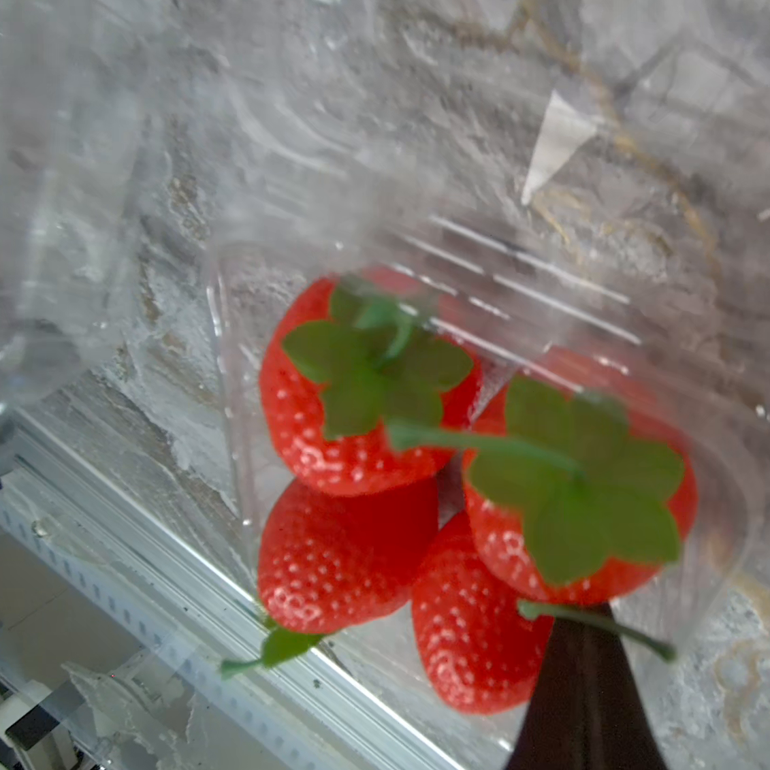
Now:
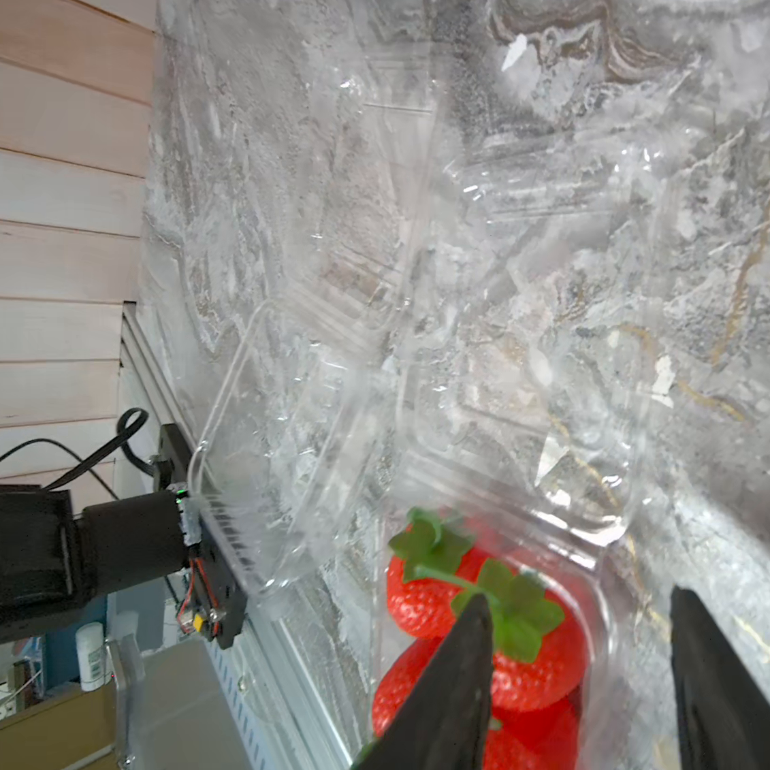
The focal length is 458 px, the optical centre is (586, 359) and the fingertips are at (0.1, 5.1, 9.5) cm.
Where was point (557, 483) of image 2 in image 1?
[574, 198]
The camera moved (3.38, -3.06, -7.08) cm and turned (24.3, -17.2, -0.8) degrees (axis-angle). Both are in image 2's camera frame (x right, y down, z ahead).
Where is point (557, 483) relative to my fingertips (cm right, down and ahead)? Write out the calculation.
In image 1: (574, 198)
Lens distortion: small
With the camera's turn undone = (574, 198) rotated by (-24.3, 17.2, 0.8) degrees = (715, 399)
Parallax in x = 715 − 557 = 158 px
Pixels from centre = 715 − 586 = 129 px
Depth = (focal length × move right − pixels from centre × move ahead) / parallax = (458 × 3.38 − 129 × (-7.08)) / 158 = (1548.04 − (-913.32)) / 158 = 2461.36 / 158 = 15.6 cm
Right of the camera ≈ -1.0 cm
Down from the camera ≈ 4.0 cm
From the fingertips = (right, down, depth) − fingertips = (-1.0, 4.0, 15.6) − (0.1, 5.1, 9.5) = (-1.1, -1.1, 6.1) cm
Between the fingers? no
